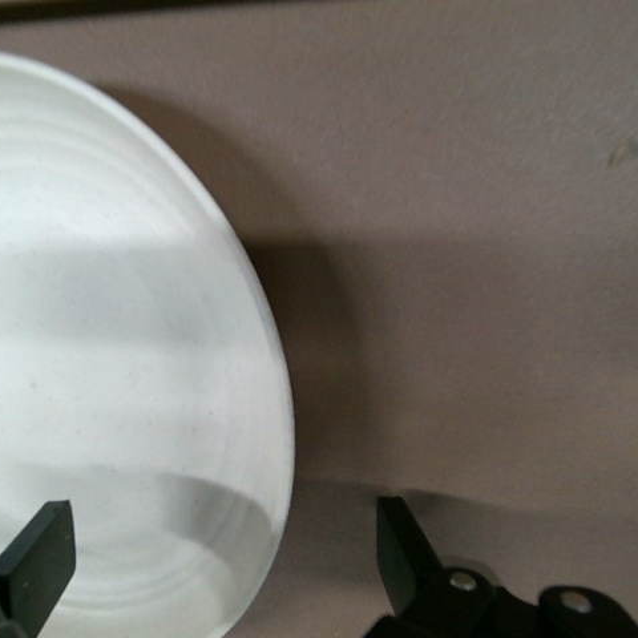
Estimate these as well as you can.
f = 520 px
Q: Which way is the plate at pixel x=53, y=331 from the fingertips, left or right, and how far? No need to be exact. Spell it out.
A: Six centimetres to the left
